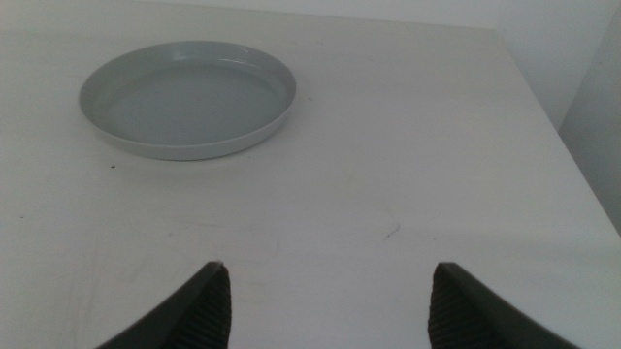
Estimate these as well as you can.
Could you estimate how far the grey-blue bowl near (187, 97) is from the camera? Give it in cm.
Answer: about 41.2 cm
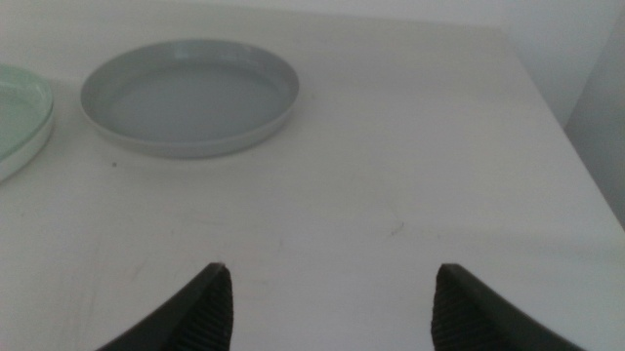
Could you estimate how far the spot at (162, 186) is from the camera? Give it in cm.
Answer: about 32.4 cm
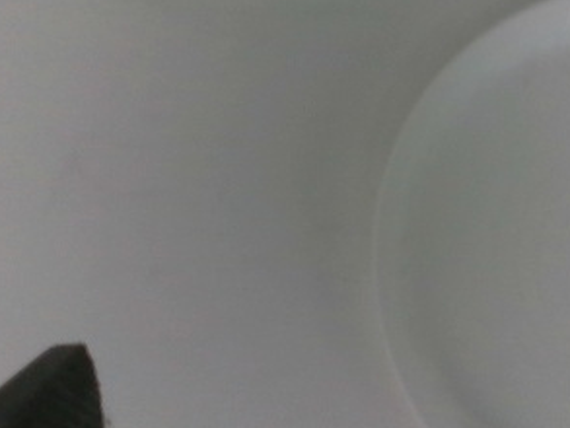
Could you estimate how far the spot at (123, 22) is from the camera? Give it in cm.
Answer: about 31.6 cm
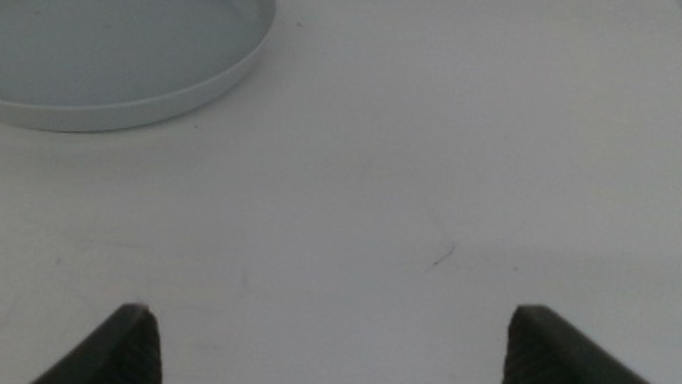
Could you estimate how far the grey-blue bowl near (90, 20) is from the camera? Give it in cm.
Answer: about 40.2 cm
